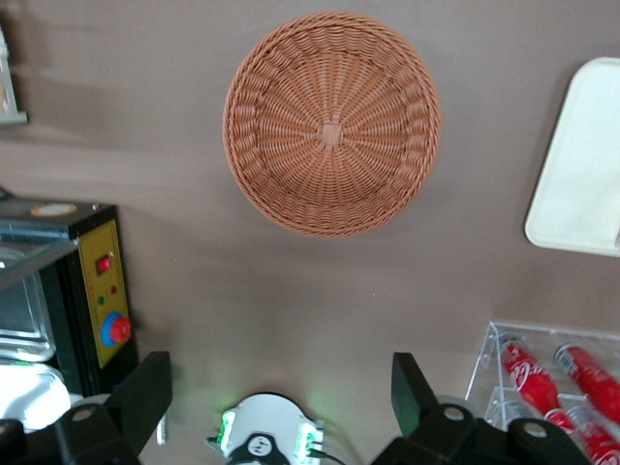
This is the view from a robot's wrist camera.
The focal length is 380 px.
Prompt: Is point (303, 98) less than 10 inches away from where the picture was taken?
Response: No

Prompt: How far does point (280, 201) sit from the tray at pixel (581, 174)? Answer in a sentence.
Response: A straight line from the tray at pixel (581, 174) to point (280, 201) would be 17.4 inches long.

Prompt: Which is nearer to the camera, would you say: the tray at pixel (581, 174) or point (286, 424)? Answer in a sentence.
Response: The nearer to the camera, of the tray at pixel (581, 174) and point (286, 424), is the tray at pixel (581, 174).

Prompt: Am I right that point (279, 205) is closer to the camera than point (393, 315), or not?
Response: Yes

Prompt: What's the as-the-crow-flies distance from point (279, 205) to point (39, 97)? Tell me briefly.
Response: From point (279, 205) to point (39, 97) it is 16.1 inches.

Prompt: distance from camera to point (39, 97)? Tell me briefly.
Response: Measured from the camera, point (39, 97) is 22.7 inches away.

